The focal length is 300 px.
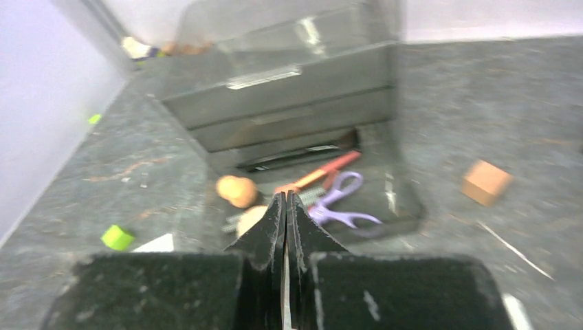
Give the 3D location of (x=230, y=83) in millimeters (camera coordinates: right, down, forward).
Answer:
(-58, -80, 289)

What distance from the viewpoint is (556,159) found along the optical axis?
31.5 cm

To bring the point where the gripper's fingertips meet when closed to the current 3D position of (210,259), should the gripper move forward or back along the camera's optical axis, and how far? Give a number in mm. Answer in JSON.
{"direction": "back", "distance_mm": 116}

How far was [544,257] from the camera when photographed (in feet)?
0.893

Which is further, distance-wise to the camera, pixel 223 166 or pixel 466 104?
pixel 223 166

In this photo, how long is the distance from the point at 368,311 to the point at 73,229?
0.578 m

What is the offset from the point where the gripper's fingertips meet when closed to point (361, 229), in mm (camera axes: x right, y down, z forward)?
(79, 53, 173)

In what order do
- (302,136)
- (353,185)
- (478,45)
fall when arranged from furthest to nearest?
1. (478,45)
2. (302,136)
3. (353,185)

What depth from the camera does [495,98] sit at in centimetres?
37.7

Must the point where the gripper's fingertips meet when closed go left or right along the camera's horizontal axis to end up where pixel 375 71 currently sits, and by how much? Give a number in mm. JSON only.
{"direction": "right", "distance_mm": 82}

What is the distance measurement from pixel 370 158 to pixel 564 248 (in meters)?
0.205

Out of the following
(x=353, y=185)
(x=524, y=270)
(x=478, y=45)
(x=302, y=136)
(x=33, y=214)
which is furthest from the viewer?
(x=33, y=214)

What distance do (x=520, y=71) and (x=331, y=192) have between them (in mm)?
300

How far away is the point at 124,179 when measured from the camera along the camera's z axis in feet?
1.651

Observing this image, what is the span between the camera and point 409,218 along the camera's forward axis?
1.074 feet

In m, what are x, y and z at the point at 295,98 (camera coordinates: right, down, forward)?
(0.005, -0.069, 0.306)

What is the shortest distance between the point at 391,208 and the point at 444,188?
0.063 metres

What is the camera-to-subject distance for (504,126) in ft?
1.159

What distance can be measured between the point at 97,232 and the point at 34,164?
0.939 ft

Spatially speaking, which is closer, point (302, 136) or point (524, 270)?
point (524, 270)

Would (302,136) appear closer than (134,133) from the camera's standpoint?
Yes

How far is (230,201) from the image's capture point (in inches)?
14.76

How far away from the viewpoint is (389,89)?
0.982 ft

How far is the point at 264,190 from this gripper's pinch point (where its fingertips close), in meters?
0.256

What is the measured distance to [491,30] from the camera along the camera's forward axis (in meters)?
0.440

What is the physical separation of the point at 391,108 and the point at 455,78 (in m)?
0.163

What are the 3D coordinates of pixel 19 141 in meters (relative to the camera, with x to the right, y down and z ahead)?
(-0.527, -0.048, 0.574)
